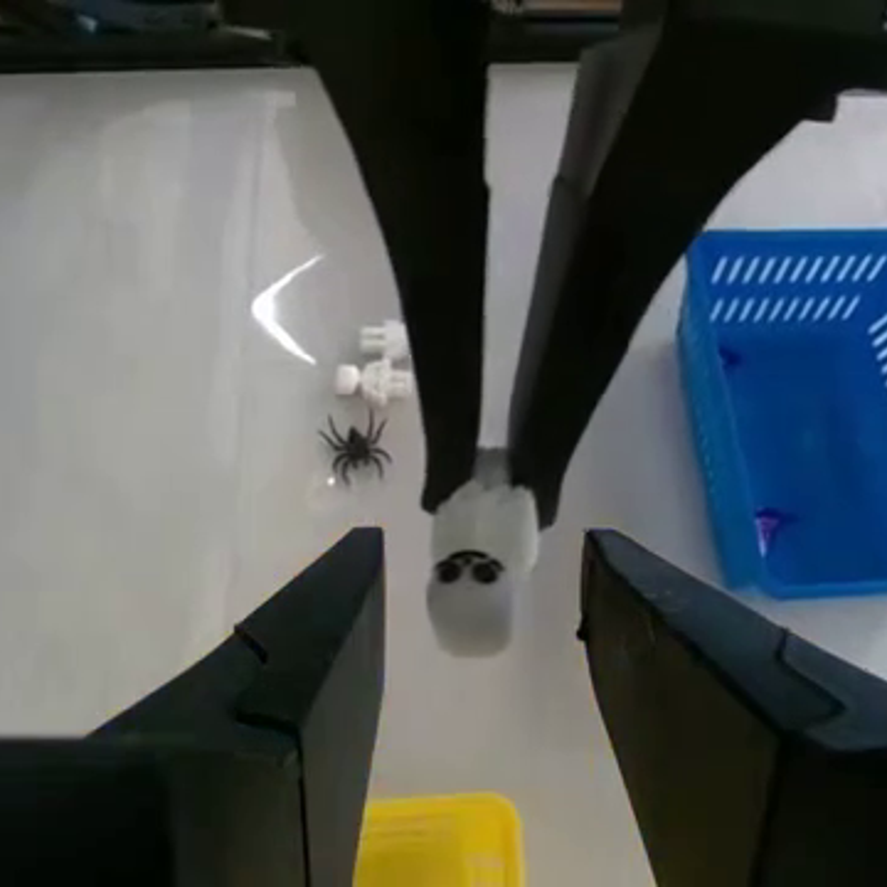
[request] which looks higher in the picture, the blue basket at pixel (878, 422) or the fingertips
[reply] the blue basket at pixel (878, 422)
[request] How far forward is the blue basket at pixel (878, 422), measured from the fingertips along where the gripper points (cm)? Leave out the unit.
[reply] 24.0
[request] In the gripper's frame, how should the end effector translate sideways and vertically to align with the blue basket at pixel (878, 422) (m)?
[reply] 0.190 to the right, 0.062 down
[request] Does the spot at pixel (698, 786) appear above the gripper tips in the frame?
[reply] no
